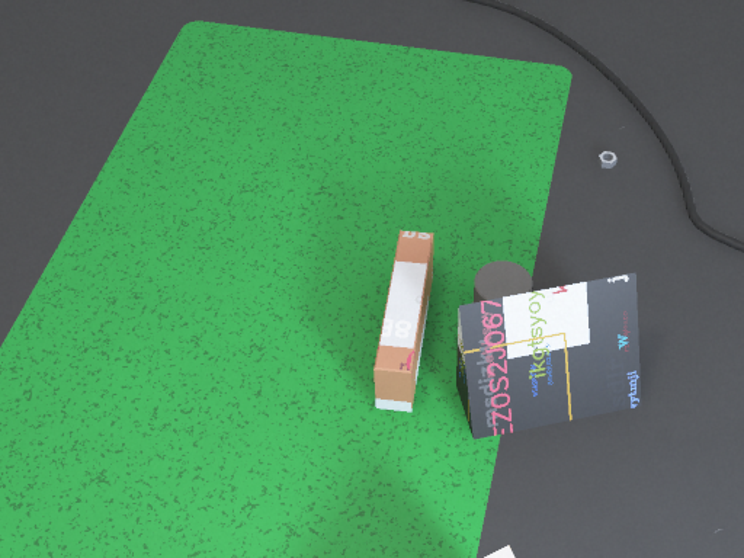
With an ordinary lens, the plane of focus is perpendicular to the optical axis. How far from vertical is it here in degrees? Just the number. 50
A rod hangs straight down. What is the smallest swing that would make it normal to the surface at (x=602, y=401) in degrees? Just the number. 62
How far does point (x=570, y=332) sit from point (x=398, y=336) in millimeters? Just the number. 85
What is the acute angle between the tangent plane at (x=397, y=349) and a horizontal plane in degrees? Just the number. 0
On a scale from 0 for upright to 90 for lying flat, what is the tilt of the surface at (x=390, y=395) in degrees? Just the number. 0
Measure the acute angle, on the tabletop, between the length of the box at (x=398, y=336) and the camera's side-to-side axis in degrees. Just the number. 81
